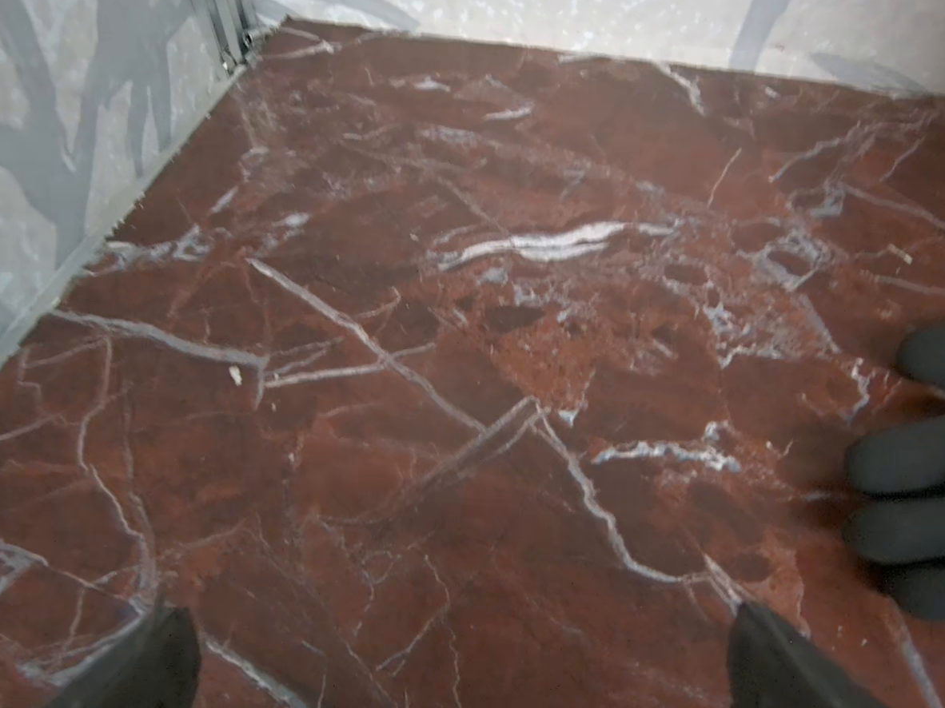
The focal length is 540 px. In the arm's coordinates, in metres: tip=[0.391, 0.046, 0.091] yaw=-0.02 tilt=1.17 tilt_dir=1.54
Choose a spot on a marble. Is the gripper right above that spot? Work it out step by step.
Marble: pixel (457, 375)
Spot straight below the gripper: (453, 704)
Error right in the image: about 0.002 m
Error up in the image: about 0.108 m
Image right, in the arm's axes = (cos(yaw), sin(yaw)) = (cos(-0.02), sin(-0.02)) = (1.000, -0.020)
Image up, in the arm's axes = (-sin(yaw), cos(yaw)) = (0.020, 1.000)
Move = error right * image right + error up * image up = 0.002 * (1.000, -0.020) + 0.108 * (0.020, 1.000) = (0.004, 0.108) m
New position = tip + move = (0.391, 0.046) + (0.004, 0.108) = (0.395, 0.154) m
Length of the move = sqrt(0.004^2 + 0.108^2) = 0.108 m
Lined up (within 0.02 m)? 0.108 >= 0.02, so no
